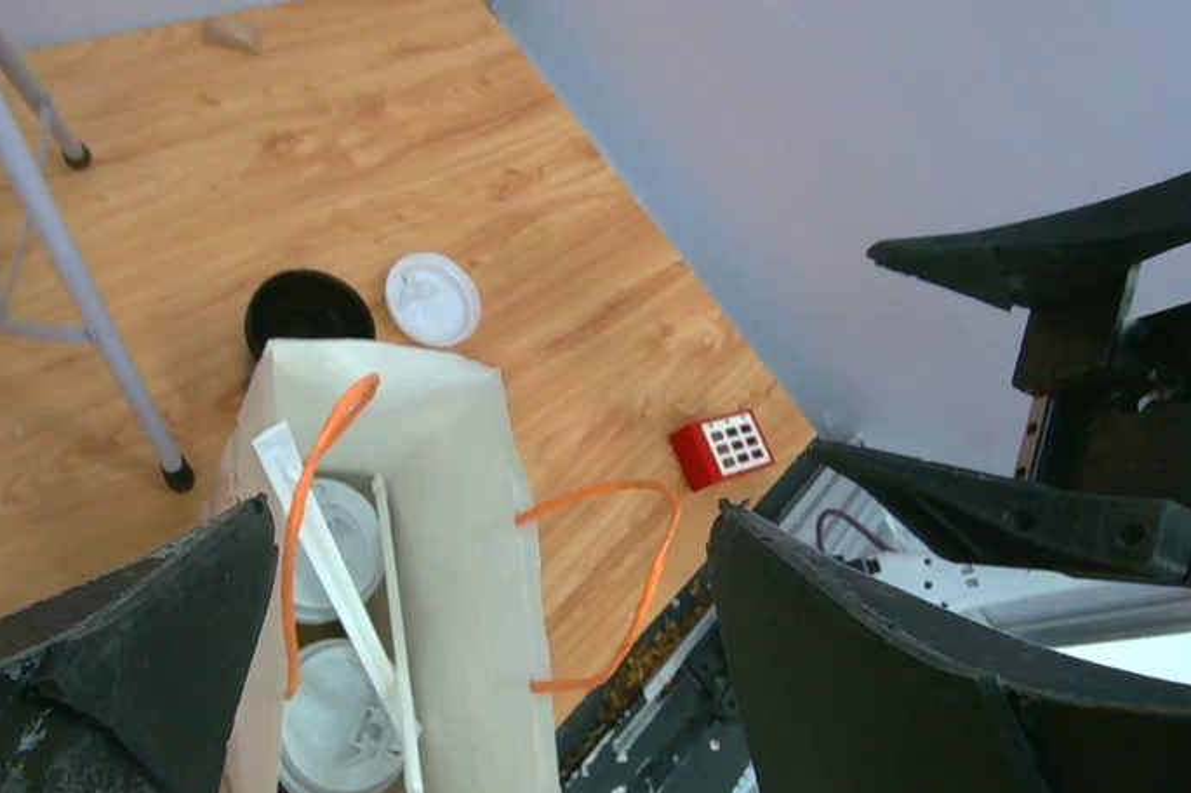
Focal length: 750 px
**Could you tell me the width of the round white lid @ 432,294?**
roughly 93 millimetres

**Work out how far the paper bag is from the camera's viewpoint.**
roughly 422 millimetres

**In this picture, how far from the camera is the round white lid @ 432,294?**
roughly 698 millimetres

